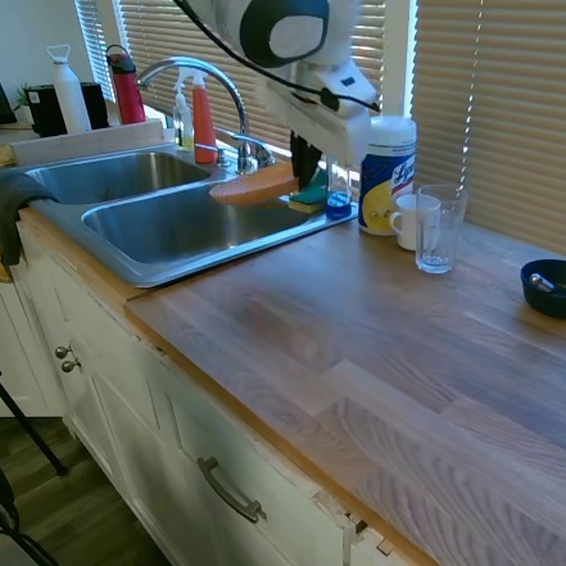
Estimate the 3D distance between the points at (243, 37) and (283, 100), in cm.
18.6
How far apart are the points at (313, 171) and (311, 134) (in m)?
0.08
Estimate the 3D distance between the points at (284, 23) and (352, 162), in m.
0.20
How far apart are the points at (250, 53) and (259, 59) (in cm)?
1.2
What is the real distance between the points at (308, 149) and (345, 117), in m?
0.12
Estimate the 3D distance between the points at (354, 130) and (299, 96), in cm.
9.1
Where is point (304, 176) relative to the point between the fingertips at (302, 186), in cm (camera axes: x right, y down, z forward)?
0.7, -0.8, -3.4
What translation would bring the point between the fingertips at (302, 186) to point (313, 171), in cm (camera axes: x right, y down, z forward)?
2.0, -1.7, -2.9
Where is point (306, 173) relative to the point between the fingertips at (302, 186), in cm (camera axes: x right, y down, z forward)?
0.9, -1.0, -3.9
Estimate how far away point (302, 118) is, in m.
0.70
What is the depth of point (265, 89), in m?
0.72
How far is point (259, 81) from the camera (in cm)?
72.1
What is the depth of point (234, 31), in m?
0.53
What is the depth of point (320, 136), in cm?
69.2
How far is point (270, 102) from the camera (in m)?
0.73
